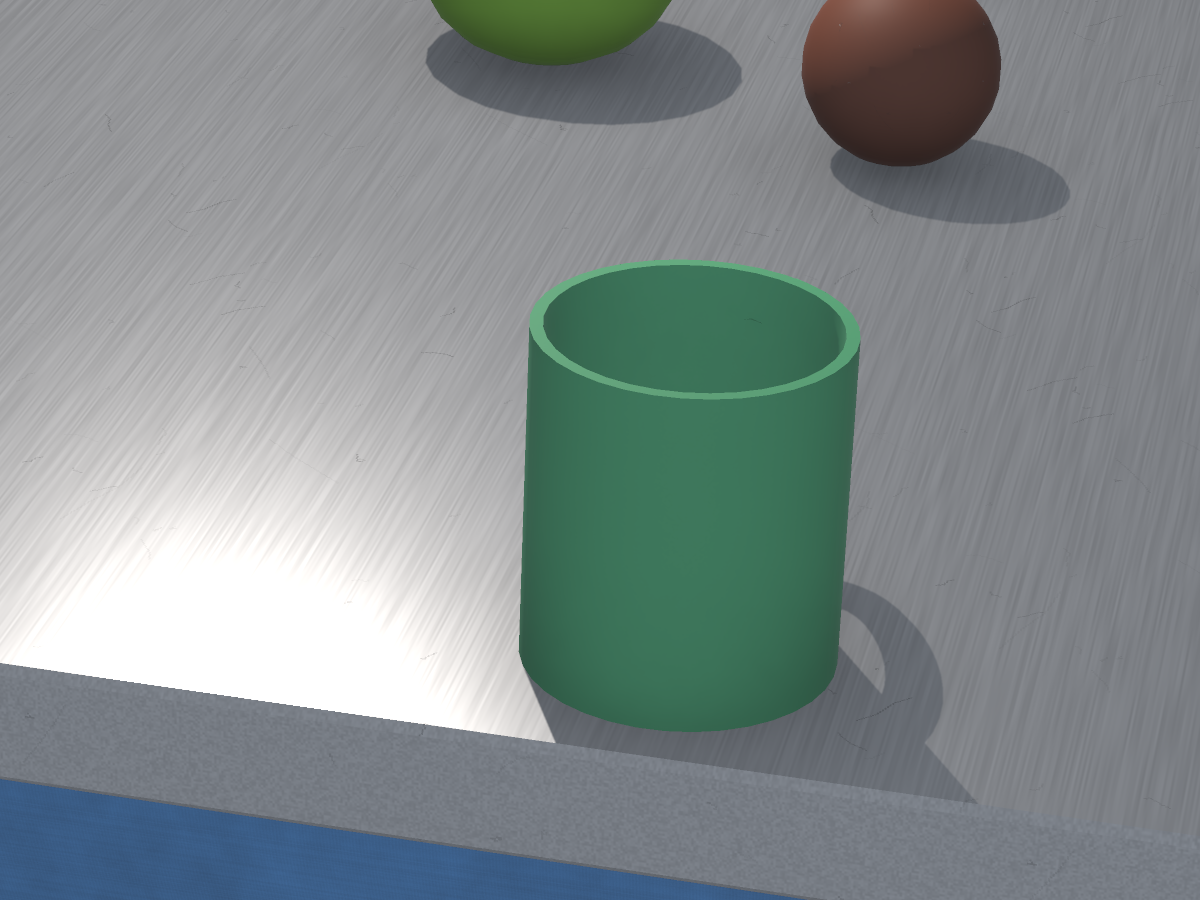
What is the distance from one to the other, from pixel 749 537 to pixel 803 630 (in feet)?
0.103

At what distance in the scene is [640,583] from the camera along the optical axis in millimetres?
890

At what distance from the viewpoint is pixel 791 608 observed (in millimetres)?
900

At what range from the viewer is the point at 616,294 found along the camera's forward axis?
3.046ft

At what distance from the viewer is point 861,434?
1039 mm

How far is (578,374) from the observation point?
2.879ft

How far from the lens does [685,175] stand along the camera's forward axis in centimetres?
118.4

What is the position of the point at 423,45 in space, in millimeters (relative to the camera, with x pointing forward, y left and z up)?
(1268, 54, 123)

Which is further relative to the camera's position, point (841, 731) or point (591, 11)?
point (591, 11)

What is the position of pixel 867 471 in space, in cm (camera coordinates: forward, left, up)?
(102.1, -6.5, -0.5)

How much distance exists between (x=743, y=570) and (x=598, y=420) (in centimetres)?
4.6

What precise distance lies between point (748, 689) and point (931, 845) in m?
0.053

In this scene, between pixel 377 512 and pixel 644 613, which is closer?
pixel 644 613

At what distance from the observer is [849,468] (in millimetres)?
908

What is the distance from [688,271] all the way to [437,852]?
1.446 m

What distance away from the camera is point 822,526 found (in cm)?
89.9

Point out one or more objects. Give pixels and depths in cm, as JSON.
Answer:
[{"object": "mug", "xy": [686, 493], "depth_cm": 87.9}]

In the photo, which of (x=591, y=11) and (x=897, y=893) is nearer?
(x=897, y=893)
